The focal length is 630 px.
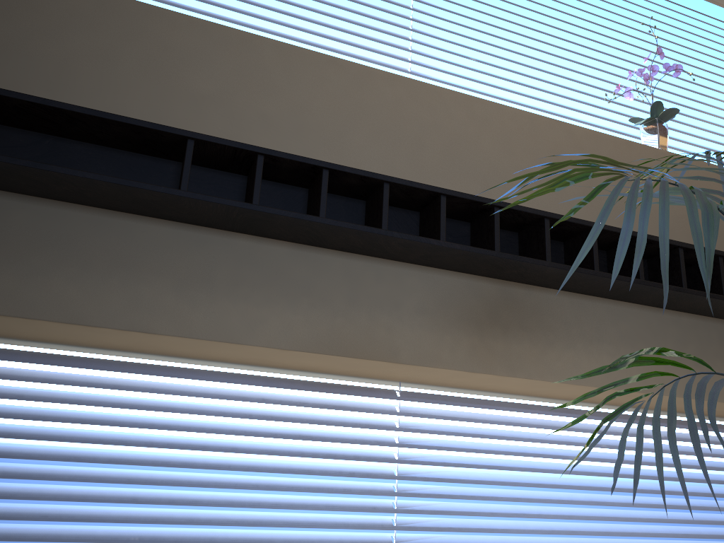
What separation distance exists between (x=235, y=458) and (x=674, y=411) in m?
1.53

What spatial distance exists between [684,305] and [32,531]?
2513 mm

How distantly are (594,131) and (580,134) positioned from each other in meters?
0.08

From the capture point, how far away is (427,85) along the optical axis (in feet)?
8.19

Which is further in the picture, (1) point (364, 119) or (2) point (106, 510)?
(1) point (364, 119)

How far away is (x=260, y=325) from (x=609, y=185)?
1.66 meters

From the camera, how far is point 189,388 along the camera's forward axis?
2216mm

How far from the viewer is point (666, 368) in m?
2.55

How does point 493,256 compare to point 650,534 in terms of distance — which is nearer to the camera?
point 493,256

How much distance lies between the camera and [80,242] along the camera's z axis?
1868 mm

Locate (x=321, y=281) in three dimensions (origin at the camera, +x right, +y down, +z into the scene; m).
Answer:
(-0.14, -0.02, 2.11)

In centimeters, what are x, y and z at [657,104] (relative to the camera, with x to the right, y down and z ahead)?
(139, -86, 295)

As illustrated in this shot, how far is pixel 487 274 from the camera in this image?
2326 mm

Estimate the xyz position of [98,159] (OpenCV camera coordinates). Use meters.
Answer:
(-0.81, -0.39, 1.92)

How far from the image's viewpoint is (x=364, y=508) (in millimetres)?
2312

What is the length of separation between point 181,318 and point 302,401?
0.63m

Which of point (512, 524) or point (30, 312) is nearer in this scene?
point (30, 312)

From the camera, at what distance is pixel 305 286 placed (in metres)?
2.09

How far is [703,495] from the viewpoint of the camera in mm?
2883

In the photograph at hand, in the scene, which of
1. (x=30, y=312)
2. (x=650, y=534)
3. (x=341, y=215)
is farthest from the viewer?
(x=650, y=534)

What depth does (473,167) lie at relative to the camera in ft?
8.10

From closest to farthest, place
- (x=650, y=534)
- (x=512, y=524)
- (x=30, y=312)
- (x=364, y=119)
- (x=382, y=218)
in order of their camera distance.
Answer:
(x=30, y=312) < (x=382, y=218) < (x=364, y=119) < (x=512, y=524) < (x=650, y=534)

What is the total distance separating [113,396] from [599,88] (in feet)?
9.30
